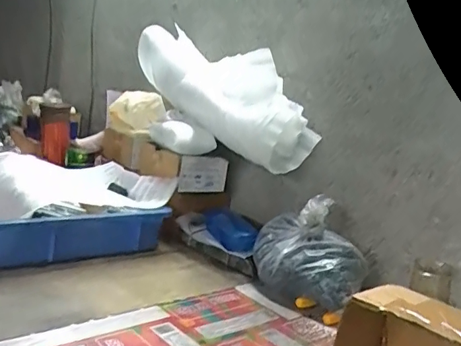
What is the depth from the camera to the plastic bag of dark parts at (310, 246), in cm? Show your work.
Edge pixels: (282, 213), (335, 310)
Real size parallel to the image plane ≈ 16.8 cm
Size in the image = √((335 − 282)² + (310 − 213)²) = 111 px
Focal length ≈ 490 px
Distance from the camera = focal length × real size / size in the image = 490 × 16.8 / 111 = 74.2 cm
